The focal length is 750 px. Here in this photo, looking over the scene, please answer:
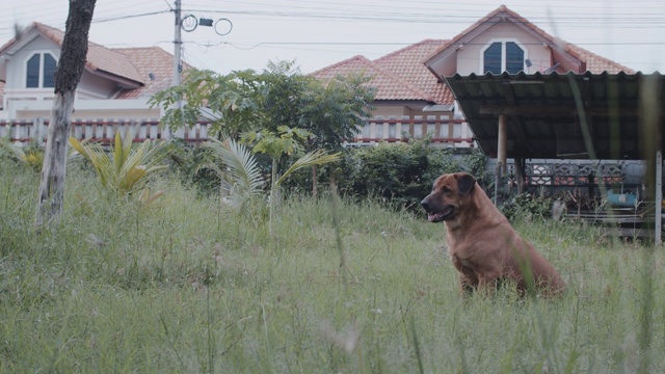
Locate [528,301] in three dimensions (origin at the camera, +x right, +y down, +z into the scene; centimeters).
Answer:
(125, 73, 481)

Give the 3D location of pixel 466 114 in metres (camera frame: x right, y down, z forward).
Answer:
(2.17, -1.17, 12.20)

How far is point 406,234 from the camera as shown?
1017 cm

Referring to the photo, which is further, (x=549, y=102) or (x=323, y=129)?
(x=323, y=129)

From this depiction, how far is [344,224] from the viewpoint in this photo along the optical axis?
10.9 m

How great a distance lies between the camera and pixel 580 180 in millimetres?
14523

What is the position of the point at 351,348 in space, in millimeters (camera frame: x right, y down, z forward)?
(31, 264, 1227)

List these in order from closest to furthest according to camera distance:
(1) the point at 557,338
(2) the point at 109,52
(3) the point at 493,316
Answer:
(1) the point at 557,338 < (3) the point at 493,316 < (2) the point at 109,52

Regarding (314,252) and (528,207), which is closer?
(314,252)

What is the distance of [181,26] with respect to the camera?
26.7 m

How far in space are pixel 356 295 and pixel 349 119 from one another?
9892mm

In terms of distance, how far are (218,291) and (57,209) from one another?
3315 mm

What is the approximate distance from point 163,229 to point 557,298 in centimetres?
447

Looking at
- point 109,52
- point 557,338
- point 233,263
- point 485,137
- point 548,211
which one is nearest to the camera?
point 557,338

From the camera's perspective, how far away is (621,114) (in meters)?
10.8

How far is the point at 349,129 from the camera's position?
14844 mm

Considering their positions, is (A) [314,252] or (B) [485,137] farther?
(B) [485,137]

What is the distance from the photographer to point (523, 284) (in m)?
5.50

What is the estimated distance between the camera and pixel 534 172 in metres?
16.0

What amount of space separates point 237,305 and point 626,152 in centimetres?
1035

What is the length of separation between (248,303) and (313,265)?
6.79 ft

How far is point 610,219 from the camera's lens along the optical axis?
1.12m

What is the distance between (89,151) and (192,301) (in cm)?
630
